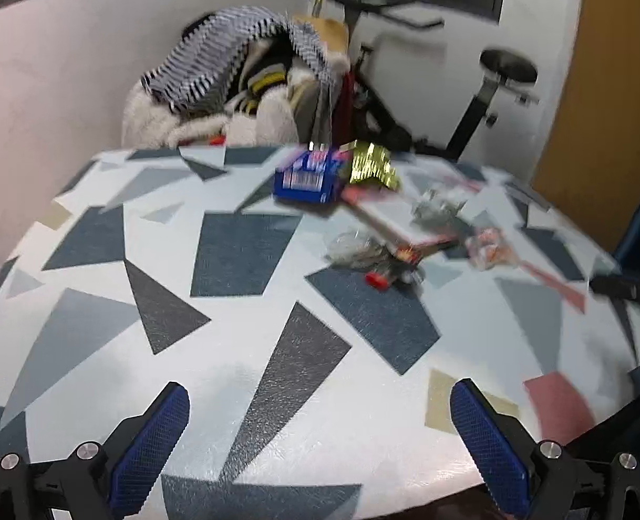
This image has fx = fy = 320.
(1) Please identify which of the spot at pixel [537, 82] and the spot at pixel [57, 411] is nearest the camera.
Solution: the spot at pixel [57, 411]
(2) Could you tell me how far apart the spot at pixel [141, 467] and the spot at pixel [254, 51] really are? I need it in cm.
Solution: approximately 90.7 cm
(3) Depth of the spot at pixel [405, 33] from the viewer? I need it in cm.
Solution: approximately 114.4 cm
(4) which is nearer, the spot at pixel [254, 51] or the spot at pixel [529, 342]
Solution: the spot at pixel [529, 342]
